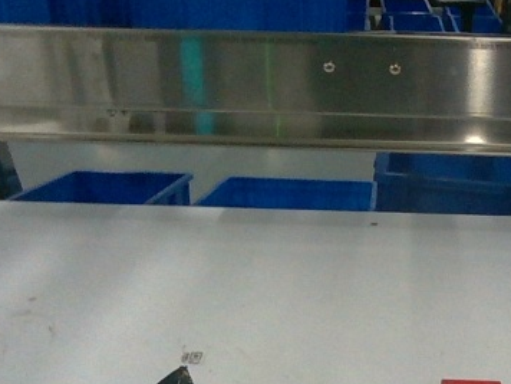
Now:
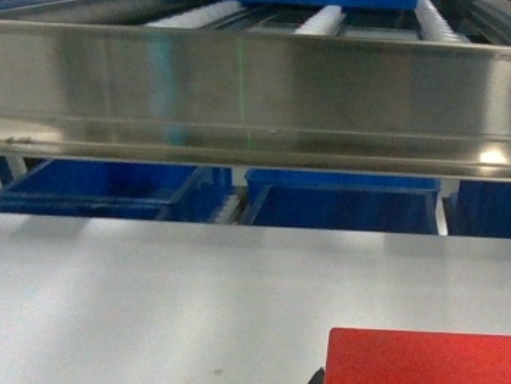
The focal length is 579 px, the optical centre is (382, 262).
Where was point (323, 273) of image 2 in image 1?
[157, 235]
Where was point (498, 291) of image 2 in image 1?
[305, 246]
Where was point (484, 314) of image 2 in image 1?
[282, 261]
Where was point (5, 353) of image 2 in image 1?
out of view
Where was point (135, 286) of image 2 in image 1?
out of view
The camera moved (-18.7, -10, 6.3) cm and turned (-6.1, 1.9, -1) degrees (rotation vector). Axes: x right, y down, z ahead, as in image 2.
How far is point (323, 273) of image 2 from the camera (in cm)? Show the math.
Same point in image 1: (157, 235)
Lens distortion: small
Without the rotation = (157, 235) rotated by (6.1, -1.9, 1) degrees = (133, 168)
Disparity in x = 133 − 323 = -190 px
Pixels from centre = 133 − 382 = -249 px
Depth = (focal length × move right − pixels from centre × move ahead) / disparity = (579 × (-18.7) − (-249) × 6.3) / (-190) = (-10827.3 − (-1568.7)) / (-190) = -9258.6 / (-190) = 48.7 cm
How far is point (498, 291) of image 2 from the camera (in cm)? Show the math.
Same point in image 1: (305, 246)
Lens distortion: small
Without the rotation = (305, 246) rotated by (6.1, -1.9, 1) degrees = (285, 182)
Disparity in x = 285 − 498 = -213 px
Pixels from centre = 285 − 382 = -97 px
Depth = (focal length × move right − pixels from centre × move ahead) / disparity = (579 × (-18.7) − (-97) × 6.3) / (-213) = (-10827.3 − (-611.1)) / (-213) = -10216.2 / (-213) = 48.0 cm
